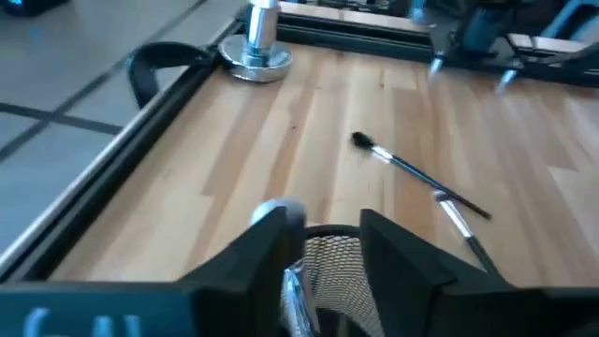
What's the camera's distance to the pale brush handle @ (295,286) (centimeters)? 12.1
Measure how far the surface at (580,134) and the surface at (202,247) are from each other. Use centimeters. 44.6
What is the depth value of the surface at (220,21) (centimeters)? 259.9
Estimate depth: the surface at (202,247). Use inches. 9.0
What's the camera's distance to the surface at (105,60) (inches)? 81.8
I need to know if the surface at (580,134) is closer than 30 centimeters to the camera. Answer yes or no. no
